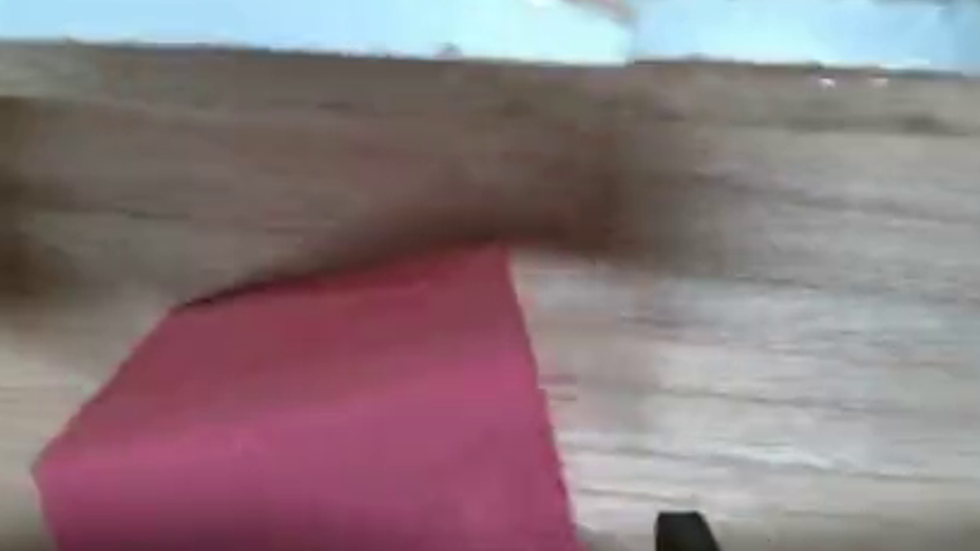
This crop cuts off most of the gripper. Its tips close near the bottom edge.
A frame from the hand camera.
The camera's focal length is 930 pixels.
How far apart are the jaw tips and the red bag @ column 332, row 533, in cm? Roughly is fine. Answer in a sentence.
The straight-line distance between the gripper tips and the red bag @ column 332, row 533 is 5cm.
